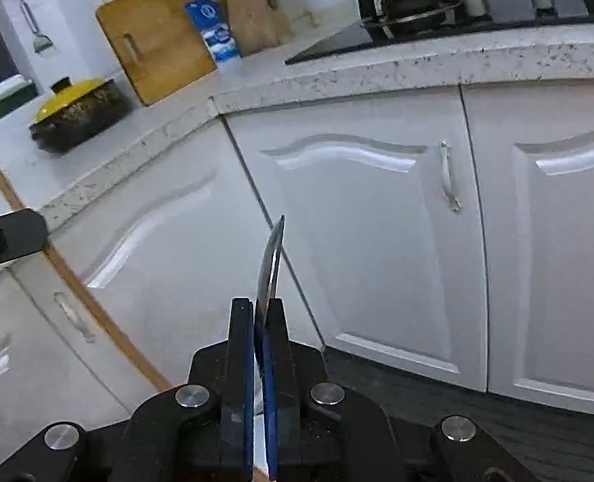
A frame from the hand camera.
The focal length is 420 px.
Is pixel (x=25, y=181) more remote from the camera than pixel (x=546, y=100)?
Yep.
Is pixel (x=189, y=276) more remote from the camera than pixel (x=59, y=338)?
Yep.
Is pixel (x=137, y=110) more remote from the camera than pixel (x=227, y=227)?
Yep.
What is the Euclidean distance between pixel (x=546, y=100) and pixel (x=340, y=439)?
47.1 centimeters.
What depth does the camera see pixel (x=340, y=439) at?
7.4 centimeters.
